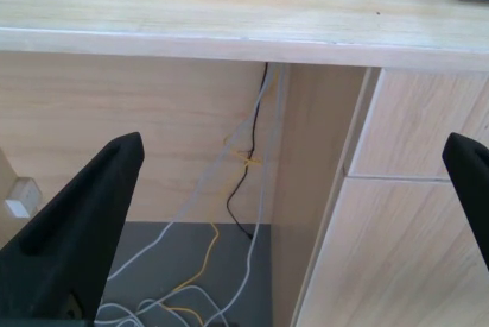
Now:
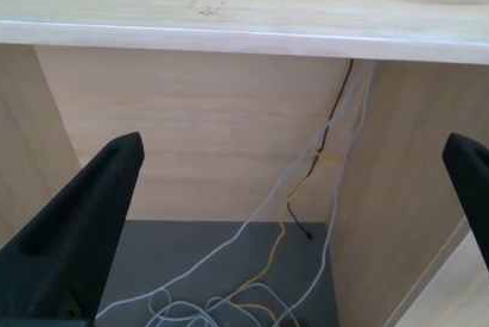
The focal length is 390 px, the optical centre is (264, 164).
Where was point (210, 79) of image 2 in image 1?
[125, 77]
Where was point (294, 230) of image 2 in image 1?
[233, 231]
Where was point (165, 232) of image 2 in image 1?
hidden
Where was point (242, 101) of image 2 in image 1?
[163, 100]
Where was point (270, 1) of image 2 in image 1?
out of view
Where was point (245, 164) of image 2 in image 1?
[177, 165]
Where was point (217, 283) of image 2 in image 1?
[151, 285]
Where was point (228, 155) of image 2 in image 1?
[158, 155]
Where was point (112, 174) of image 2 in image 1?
on the gripper
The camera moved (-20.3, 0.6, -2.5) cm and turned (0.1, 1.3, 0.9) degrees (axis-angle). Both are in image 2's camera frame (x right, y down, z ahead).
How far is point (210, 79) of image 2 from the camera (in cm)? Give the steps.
In image 1: (125, 77)
Lens distortion: small
Corrected for the turn = (125, 77) rotated by (-0.1, -1.3, -0.9) degrees = (114, 79)
Disparity in x = 114 - 210 = -96 px
Pixels from centre = 114 - 264 = -150 px
Depth = (focal length · move right - pixels from centre · move ahead) / disparity = (390 · (-20.3) - (-150) · (-2.5)) / (-96) = (-7917 - 375) / (-96) = -8292 / (-96) = 86.4 cm
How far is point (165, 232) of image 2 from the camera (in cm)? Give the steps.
In image 1: hidden, so can't triangulate
Depth by eye ≈ 119.9 cm
